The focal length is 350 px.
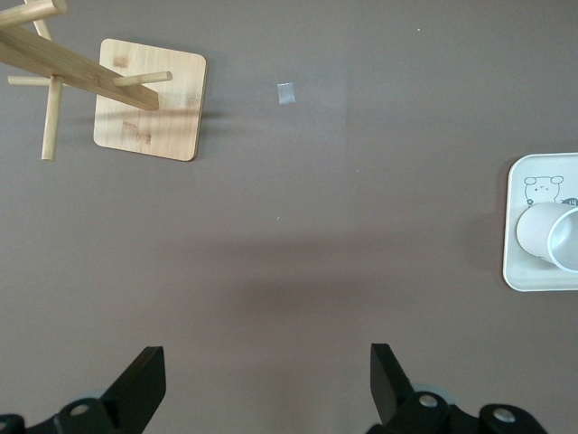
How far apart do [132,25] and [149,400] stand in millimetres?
566

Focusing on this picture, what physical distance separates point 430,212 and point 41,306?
26.48 inches

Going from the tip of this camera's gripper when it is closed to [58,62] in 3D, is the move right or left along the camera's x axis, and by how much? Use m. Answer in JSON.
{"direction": "left", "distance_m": 0.194}

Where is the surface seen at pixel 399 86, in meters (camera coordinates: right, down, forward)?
(0.163, -0.204, 0.528)

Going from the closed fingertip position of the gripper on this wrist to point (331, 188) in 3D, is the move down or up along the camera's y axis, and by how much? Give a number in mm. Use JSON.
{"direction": "up", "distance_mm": 113}

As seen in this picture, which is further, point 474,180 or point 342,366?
point 342,366

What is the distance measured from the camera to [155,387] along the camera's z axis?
0.461 ft

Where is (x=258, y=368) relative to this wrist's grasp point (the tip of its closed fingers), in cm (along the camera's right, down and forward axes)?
(-4.7, 19.3, 44.1)

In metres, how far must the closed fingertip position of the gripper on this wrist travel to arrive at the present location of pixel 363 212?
0.421

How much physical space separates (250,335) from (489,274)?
409 millimetres

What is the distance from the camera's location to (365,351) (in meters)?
0.595

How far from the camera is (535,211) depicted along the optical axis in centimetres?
54.5

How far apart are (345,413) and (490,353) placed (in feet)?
0.889

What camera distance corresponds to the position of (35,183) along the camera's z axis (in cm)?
56.5

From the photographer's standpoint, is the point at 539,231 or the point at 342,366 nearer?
the point at 539,231

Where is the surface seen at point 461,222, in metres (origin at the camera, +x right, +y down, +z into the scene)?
(0.271, 0.003, 0.558)

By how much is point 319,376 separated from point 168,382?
10.48 inches

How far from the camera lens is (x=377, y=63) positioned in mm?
524

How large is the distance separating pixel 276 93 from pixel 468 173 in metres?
0.323

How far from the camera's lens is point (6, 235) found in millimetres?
580

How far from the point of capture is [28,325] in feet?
1.981

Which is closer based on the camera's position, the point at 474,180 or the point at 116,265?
the point at 474,180

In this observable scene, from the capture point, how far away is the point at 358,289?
0.579 m

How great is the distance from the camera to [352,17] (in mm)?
515

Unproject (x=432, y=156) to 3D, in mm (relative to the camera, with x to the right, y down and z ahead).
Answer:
(218, -99, 543)
